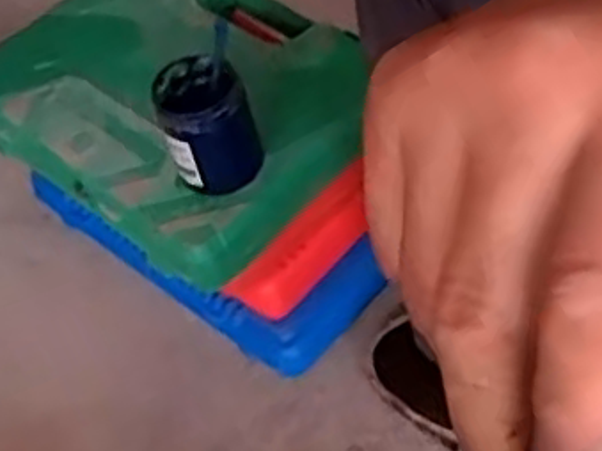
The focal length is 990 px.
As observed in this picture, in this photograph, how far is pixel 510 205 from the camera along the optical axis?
177 millimetres

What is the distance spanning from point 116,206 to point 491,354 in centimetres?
55.4

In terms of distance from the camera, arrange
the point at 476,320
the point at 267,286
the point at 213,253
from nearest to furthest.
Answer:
the point at 476,320
the point at 213,253
the point at 267,286

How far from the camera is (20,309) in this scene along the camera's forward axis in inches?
36.81

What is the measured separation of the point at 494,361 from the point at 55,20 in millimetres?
714

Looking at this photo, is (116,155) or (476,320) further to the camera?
(116,155)

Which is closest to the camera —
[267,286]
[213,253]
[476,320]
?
[476,320]

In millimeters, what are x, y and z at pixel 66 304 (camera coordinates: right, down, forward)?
(-205, 69, 925)

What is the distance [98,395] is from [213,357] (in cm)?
9.8

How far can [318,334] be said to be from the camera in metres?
0.808

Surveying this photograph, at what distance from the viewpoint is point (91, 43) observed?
31.98 inches

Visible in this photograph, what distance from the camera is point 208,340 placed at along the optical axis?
86.9 centimetres

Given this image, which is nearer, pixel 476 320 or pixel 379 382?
pixel 476 320

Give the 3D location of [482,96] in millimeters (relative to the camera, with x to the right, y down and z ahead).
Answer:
(34, -24, 184)

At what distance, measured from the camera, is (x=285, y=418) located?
82.5 centimetres

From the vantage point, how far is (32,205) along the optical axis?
3.258ft

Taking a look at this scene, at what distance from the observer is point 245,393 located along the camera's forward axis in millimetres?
839

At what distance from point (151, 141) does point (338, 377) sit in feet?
0.812

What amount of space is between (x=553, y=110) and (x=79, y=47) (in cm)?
68.3

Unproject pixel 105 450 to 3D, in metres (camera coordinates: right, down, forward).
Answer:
(-0.152, 0.176, 0.827)

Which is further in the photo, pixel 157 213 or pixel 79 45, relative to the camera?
pixel 79 45

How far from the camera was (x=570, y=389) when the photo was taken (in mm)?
165

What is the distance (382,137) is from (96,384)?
69.7 centimetres
